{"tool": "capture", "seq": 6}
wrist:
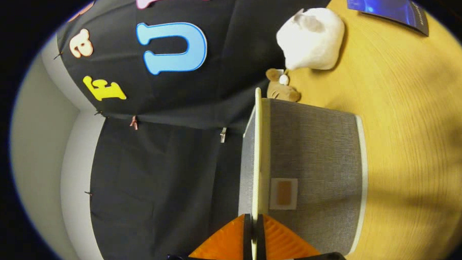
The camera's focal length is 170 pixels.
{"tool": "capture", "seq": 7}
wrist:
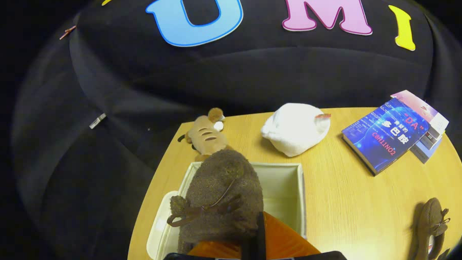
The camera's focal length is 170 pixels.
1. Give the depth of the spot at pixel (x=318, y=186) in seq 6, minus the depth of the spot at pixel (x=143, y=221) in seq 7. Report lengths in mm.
-274 mm
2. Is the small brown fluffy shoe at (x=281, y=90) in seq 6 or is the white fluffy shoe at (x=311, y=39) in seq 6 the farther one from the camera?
the small brown fluffy shoe
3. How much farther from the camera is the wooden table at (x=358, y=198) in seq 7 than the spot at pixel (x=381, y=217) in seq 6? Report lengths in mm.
145 mm
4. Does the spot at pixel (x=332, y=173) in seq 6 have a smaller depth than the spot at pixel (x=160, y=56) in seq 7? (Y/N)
Y
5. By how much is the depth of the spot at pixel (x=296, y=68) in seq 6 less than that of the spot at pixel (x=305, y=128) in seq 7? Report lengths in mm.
56 mm
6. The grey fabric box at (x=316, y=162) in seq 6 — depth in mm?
170 mm
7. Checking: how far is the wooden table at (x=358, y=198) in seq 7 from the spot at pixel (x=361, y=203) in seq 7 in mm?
15 mm
